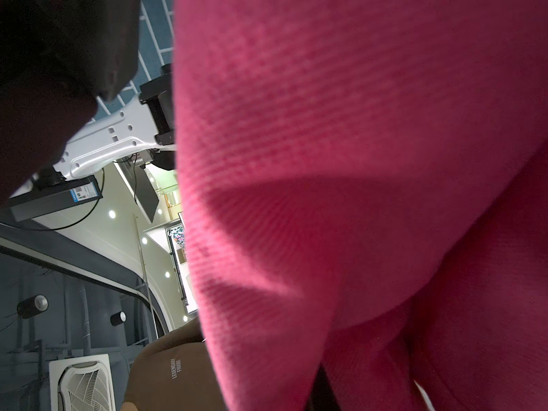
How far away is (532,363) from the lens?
0.065 metres

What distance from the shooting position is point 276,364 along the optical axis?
6.4 cm

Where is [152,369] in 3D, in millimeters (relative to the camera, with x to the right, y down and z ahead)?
(-455, 570, 845)

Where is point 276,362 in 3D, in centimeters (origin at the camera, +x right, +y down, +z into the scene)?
(0.1, 4.1, 6.4)

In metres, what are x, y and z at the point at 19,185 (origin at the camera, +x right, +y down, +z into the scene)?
(-0.078, -0.006, 0.070)

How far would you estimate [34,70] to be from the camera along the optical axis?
6.6 centimetres

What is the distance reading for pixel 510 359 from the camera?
0.069 m

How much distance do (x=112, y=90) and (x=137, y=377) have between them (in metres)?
1.060

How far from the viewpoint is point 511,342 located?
0.226 ft

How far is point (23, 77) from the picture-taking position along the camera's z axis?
0.064 metres

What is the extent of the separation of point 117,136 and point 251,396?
0.312 meters

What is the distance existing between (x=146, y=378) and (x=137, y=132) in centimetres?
91.4

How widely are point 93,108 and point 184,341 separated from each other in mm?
1065

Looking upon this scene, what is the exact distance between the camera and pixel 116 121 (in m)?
0.269

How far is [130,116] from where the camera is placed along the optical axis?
10.22 inches

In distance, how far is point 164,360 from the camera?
87.0cm
